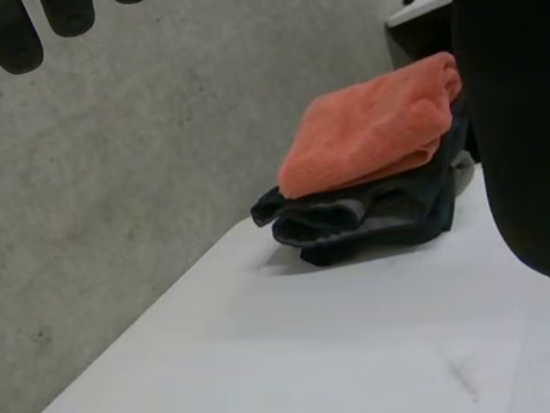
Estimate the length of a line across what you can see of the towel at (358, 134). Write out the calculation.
Actual span ≈ 20.0 cm
Endpoints: (282, 163), (452, 101)
Apparent span = √((452 - 282)² + (163 - 101)²) = 181 px
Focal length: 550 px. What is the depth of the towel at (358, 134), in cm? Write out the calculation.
Distance = focal length × actual span / apparent span = 550 × 20.0 / 181 = 60.8 cm
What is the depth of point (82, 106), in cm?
81.5
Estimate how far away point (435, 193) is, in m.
0.59
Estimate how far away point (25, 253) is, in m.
0.71
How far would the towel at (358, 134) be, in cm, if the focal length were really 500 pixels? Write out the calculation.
Distance = focal length × actual span / apparent span = 500 × 20.0 / 181 = 55.2 cm
